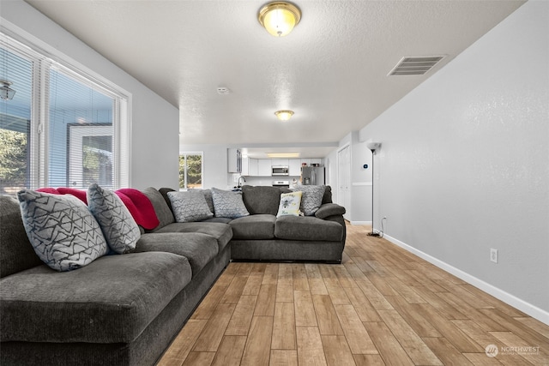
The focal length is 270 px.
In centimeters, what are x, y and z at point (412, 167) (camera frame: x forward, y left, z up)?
(378, -195, 22)

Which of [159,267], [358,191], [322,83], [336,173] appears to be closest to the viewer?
[159,267]

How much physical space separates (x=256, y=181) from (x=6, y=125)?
934 centimetres

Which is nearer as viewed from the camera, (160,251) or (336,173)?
(160,251)

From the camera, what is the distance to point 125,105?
10.8 ft

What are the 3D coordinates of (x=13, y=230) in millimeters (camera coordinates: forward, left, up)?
(1394, 1366, -247)

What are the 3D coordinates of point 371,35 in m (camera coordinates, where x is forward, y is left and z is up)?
(2.42, -0.88, 1.34)

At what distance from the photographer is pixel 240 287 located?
2.50 m

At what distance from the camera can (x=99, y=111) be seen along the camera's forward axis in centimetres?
294

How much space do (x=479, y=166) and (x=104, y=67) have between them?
3914 millimetres

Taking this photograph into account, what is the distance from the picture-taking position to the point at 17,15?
1968 mm

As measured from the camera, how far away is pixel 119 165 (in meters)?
3.25

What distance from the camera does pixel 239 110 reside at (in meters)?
4.83

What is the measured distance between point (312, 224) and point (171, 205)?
5.87 feet

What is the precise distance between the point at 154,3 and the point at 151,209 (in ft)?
5.99

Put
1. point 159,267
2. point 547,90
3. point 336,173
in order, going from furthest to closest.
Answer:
point 336,173, point 547,90, point 159,267

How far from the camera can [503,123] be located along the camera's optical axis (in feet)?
7.25

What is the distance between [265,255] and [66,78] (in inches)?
109

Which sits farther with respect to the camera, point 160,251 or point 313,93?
point 313,93

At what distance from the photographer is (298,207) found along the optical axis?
3.89m

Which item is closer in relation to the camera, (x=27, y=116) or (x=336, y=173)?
(x=27, y=116)

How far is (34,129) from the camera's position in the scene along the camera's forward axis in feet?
7.04

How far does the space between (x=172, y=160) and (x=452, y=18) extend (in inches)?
159
